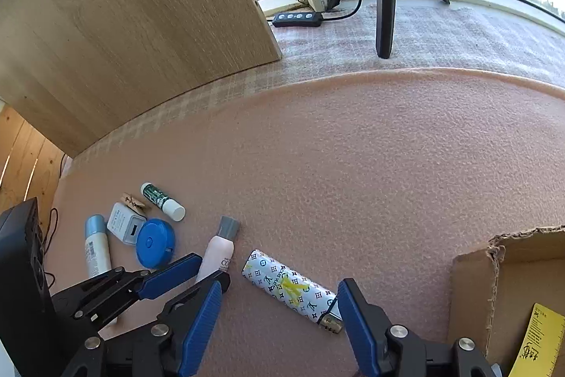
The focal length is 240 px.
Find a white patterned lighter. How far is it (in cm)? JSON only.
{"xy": [313, 301], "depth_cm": 14.8}
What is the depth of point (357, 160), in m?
0.17
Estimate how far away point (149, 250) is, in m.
0.21
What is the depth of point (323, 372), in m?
0.14
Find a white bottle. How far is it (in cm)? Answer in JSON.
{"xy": [219, 251], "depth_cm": 17.6}
